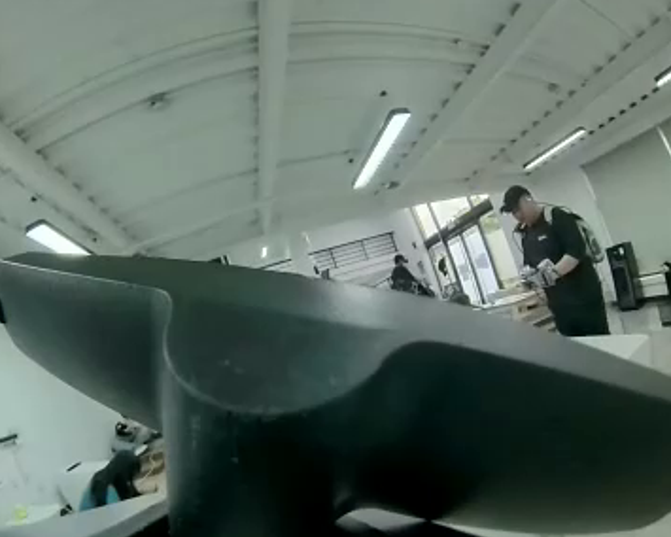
- Range to pixel [40, 210] (metres)?
- I'd say 1.60 meters.
- Say which is nearer to the lens: pixel [322, 120] or pixel [339, 248].
- Pixel [322, 120].
- What's the camera depth reading for pixel [120, 167] (metres)?
- Pixel [120, 167] sits about 1.86 meters away.
- Is pixel [239, 173] at less than 1 meter from the camera? Write 1 for yes and 0 for no.
- 0
- Depth to pixel [416, 259], please. I need it in metres.
- Estimated at 5.40 meters.
- What is the true 3D distance from pixel [322, 120] to pixel [339, 248] (metres)?
- About 2.82 meters, straight-line.
- How far away from the viewer does pixel [72, 138] sit (metres)?
- I'd estimate 1.39 meters.
- Please give distance of pixel [40, 210] from pixel [239, 173]. I need it in metres.
- Around 1.83 meters.
